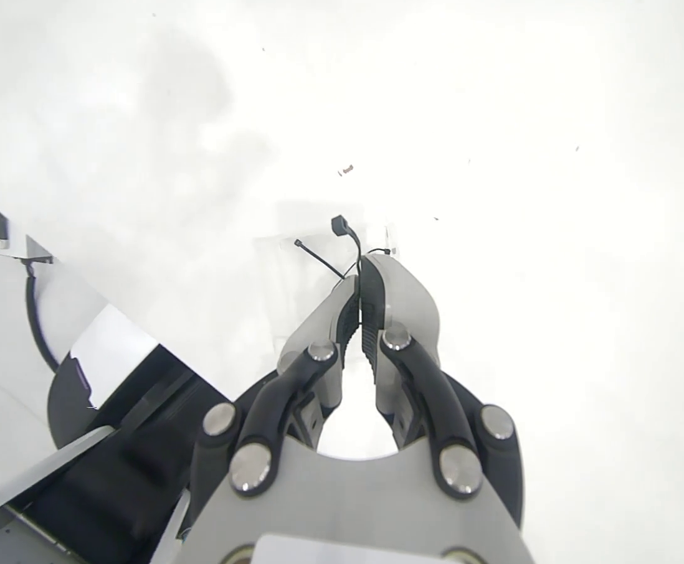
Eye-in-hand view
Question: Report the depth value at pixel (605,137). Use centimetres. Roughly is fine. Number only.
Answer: 18

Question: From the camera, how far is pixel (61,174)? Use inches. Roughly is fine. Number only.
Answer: 9

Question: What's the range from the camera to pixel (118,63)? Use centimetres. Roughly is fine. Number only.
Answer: 21

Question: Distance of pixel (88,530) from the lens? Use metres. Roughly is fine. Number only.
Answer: 0.48

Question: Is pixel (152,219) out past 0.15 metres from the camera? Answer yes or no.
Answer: Yes.

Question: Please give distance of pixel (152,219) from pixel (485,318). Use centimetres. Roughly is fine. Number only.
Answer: 28

